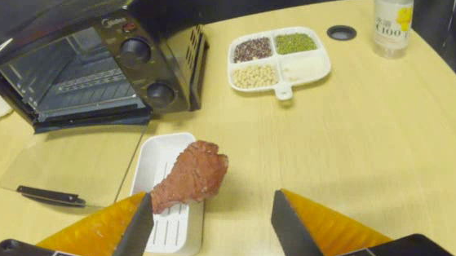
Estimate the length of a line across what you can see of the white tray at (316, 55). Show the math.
Physical size ≈ 16.3 cm
Opposite edges: (227, 72), (328, 57)
Size in the image = √((328 - 227)² + (72 - 57)²) = 102 px
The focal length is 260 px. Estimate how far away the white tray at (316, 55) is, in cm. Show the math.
Distance from the camera = focal length · physical size / size in the image = 260 · 16.3 / 102 = 41.5 cm
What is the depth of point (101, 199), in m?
0.304
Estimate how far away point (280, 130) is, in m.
0.316
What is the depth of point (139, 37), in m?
0.278
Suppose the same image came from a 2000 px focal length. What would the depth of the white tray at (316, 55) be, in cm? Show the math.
Distance from the camera = focal length · physical size / size in the image = 2000 · 16.3 / 102 = 319.6 cm
